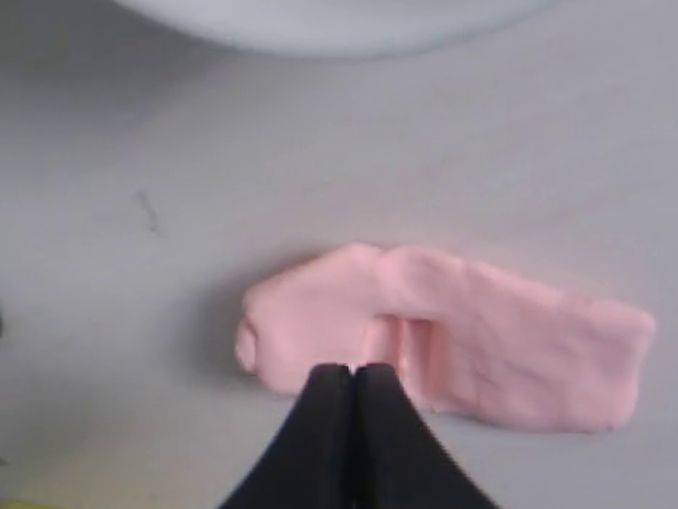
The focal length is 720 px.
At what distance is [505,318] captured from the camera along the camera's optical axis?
15.2cm

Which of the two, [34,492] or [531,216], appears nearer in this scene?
[531,216]

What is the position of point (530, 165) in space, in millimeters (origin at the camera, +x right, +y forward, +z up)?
(40, 151, 19)

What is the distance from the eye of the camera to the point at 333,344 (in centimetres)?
15.9

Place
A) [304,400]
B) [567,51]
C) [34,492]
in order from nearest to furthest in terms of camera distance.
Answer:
1. [304,400]
2. [567,51]
3. [34,492]

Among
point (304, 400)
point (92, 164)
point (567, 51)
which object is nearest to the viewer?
point (304, 400)

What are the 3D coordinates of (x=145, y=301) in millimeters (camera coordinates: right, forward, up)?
(-47, 176, -11)

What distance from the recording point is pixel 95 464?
0.639ft

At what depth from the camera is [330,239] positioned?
0.534 feet

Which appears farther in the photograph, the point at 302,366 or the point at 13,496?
the point at 13,496

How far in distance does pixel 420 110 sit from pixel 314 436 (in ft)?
0.266

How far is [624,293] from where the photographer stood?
15.6cm

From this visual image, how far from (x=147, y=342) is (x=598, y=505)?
0.115m

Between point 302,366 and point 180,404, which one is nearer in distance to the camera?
point 302,366

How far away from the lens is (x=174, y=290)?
17.4 centimetres

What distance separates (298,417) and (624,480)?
0.107 m

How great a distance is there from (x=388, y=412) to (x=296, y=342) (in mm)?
61

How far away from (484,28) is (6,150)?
12.3 centimetres

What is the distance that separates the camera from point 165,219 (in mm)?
168

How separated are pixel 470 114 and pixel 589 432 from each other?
7.5 centimetres

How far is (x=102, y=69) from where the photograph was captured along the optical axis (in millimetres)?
158

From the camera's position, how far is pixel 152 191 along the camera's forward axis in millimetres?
166

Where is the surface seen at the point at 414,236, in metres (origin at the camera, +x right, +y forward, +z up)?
(0.017, 0.159, 0.004)
